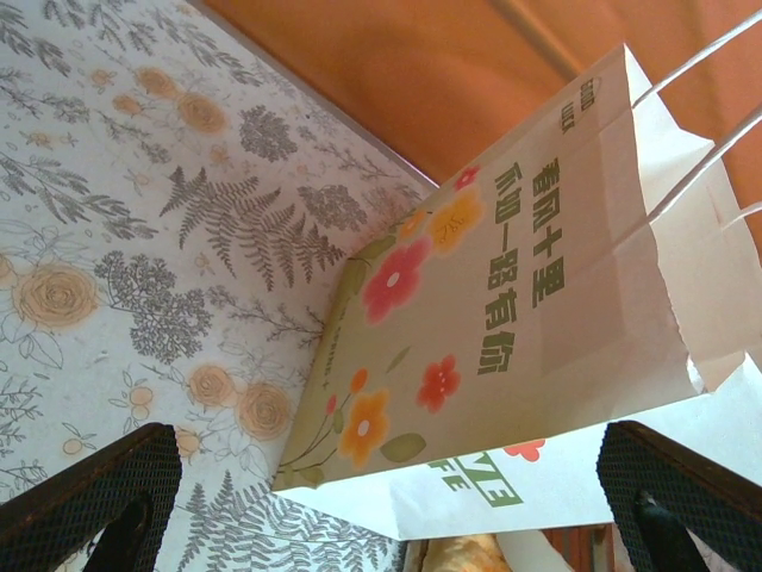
Estimate the left/right move needed to align the gripper with the paper bag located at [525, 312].
[1] 57 mm left
[2] 57 mm right
-> [2]
From the tips of the fingers, how far forward along the approach axis is the paper bag?
[1] 97 mm
[2] 139 mm
[3] 68 mm
-> [1]
